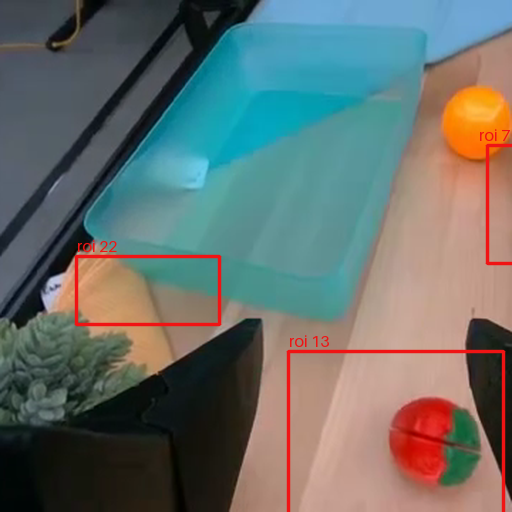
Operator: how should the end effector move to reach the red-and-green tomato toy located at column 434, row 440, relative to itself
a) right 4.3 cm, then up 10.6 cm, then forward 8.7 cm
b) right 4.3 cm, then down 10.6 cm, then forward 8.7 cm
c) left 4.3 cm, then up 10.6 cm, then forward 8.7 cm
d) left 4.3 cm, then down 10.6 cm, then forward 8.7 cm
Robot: b
